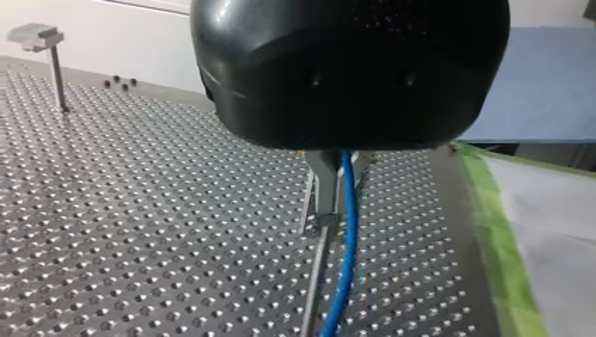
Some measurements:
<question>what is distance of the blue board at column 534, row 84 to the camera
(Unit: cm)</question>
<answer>81.3</answer>
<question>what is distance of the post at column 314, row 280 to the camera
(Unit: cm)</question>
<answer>27.9</answer>
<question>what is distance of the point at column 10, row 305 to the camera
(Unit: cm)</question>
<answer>30.8</answer>
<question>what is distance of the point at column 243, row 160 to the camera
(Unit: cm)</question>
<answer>54.2</answer>
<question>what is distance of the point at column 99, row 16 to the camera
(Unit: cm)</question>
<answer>114.2</answer>
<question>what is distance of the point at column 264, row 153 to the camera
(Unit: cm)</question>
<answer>56.7</answer>
